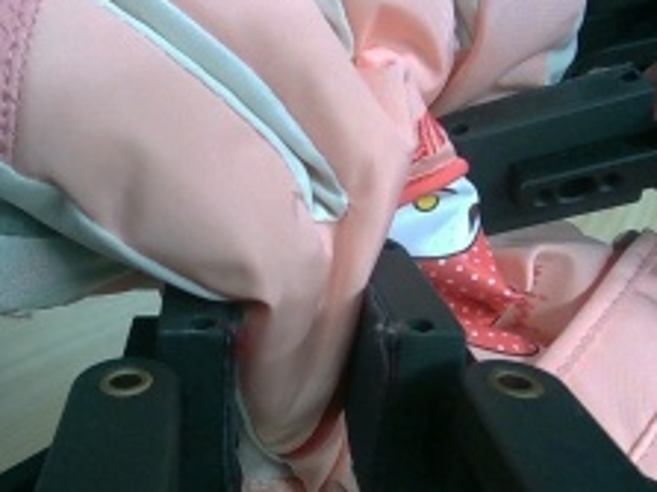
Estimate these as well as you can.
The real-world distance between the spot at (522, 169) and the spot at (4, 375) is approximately 9.6 inches.
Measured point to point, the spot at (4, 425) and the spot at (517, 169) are 9.5 inches apart.
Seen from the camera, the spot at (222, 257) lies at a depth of 3.0 inches.
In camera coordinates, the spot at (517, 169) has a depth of 3.8 inches.
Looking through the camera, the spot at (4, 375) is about 10.3 inches away.
